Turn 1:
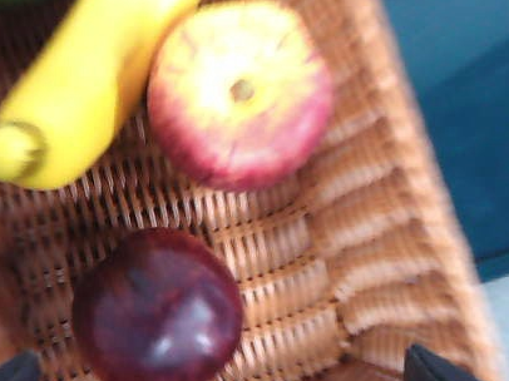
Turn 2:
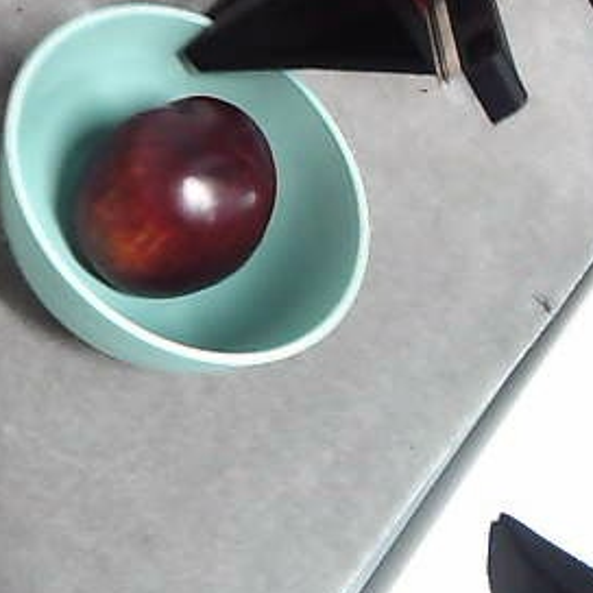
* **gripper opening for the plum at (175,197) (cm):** 5.7
